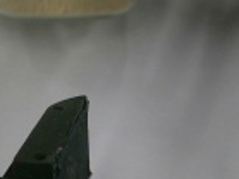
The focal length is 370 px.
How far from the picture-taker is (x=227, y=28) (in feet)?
0.773

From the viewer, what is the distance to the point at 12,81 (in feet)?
0.583

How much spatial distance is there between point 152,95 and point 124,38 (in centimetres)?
3.7

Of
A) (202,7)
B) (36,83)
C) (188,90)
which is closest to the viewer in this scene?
(36,83)

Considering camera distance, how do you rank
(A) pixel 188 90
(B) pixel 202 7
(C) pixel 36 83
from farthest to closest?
(B) pixel 202 7 → (A) pixel 188 90 → (C) pixel 36 83

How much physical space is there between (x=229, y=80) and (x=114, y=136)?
3.20 inches

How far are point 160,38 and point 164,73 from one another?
2.3cm

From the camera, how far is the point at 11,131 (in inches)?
6.50

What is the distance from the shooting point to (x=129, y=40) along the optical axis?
210mm

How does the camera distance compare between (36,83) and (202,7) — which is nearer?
(36,83)

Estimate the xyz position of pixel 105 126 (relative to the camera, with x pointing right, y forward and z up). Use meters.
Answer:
(-0.006, 0.179, -0.018)

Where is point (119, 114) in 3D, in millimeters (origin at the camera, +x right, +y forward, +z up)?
(0, 184, -12)

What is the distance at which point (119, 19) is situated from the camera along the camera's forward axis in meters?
0.215

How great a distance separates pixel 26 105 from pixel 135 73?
5.9 centimetres

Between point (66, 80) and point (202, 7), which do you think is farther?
point (202, 7)

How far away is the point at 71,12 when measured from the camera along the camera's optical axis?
0.192m

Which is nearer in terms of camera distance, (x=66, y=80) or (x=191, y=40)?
(x=66, y=80)

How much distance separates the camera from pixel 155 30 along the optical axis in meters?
0.219

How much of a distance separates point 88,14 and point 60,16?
1.4 centimetres

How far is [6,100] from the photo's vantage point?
17.2 cm

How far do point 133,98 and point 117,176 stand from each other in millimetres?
42

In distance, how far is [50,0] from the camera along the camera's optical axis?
0.183 meters

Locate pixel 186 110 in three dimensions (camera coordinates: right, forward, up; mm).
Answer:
(36, 196, -12)
